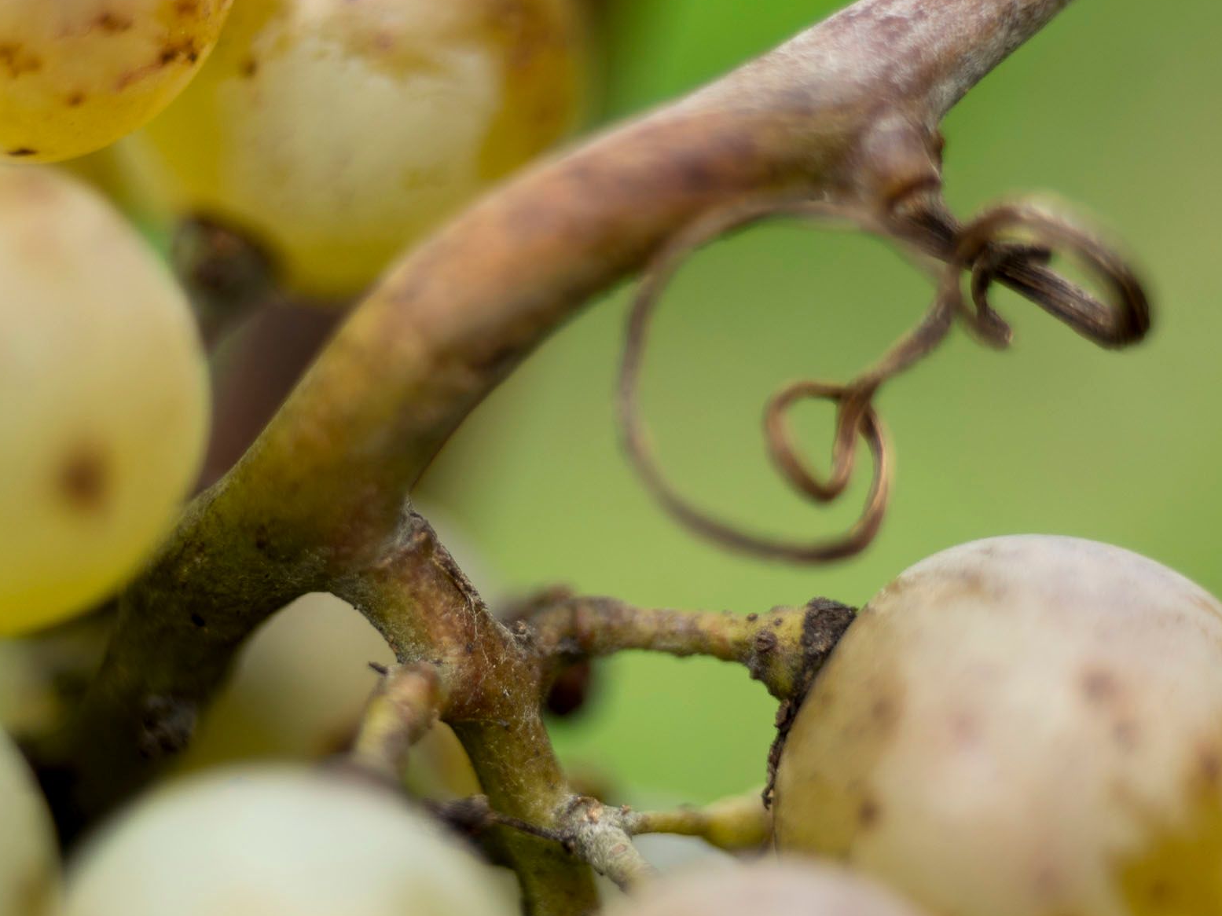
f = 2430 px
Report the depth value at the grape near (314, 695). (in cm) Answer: 8.2 centimeters
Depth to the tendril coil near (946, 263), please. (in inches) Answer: 2.6 inches
